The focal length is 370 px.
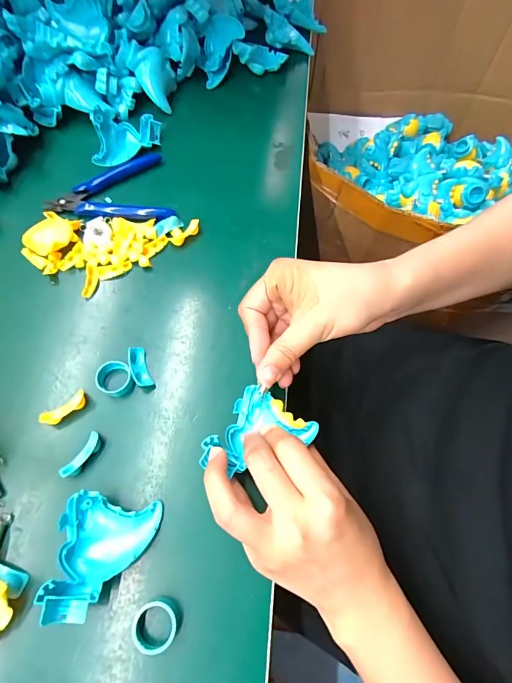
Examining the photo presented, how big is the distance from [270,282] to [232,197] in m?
0.161

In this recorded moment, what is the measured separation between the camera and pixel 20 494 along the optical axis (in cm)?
25.6

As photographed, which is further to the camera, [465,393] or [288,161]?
[288,161]

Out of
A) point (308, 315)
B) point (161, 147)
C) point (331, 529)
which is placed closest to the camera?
point (331, 529)

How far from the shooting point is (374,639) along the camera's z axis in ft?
0.735

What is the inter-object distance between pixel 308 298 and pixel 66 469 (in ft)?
0.667

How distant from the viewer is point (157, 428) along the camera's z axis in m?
0.277

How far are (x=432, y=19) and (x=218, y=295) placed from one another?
0.752 m

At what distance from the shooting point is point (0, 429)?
27.5cm

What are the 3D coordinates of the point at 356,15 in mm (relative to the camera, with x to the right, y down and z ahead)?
(177, -574, 655)

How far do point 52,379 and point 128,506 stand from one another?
11.6 centimetres

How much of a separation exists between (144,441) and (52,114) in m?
0.363

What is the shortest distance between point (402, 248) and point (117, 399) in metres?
0.365

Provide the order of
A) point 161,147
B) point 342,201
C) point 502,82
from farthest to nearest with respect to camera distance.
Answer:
1. point 502,82
2. point 342,201
3. point 161,147

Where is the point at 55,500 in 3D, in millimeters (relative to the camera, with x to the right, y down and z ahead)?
(-137, 108, 253)

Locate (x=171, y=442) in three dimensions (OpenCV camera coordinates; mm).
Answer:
(-61, 74, 273)

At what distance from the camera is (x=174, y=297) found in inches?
12.66

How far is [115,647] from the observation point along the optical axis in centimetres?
22.2

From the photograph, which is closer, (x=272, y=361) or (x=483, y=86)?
(x=272, y=361)

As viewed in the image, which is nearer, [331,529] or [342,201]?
[331,529]

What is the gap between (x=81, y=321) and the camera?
1.017 feet

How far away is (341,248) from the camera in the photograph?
0.498 meters

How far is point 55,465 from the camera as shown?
264mm
